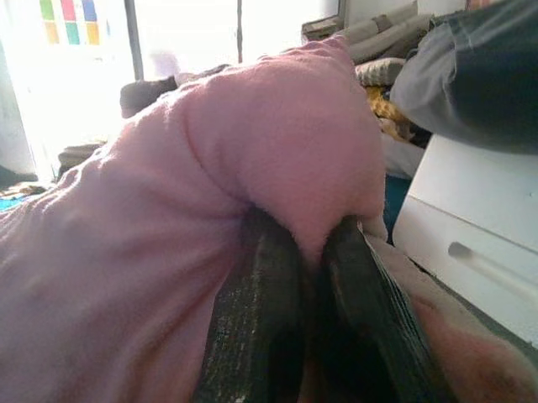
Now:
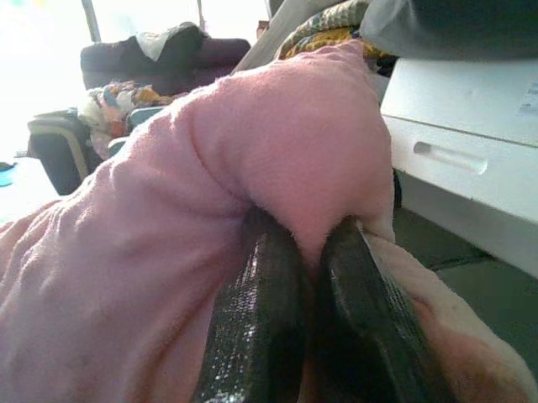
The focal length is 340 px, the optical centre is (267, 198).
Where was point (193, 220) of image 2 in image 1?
moved
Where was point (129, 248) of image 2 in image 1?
moved
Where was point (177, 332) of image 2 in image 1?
moved
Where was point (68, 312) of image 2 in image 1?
moved
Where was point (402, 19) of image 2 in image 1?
[436, 106]
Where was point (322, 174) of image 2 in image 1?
moved
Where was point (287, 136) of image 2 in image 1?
moved
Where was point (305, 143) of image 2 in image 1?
moved
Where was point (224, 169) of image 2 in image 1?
moved
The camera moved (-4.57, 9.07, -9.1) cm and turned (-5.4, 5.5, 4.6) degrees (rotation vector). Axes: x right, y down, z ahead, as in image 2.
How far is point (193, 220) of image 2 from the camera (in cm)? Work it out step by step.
Match in image 1: it moved, so can't triangulate
Depth: about 9.4 cm
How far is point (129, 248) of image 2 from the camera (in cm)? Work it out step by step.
Match in image 1: it moved, so can't triangulate
Depth: about 8.9 cm
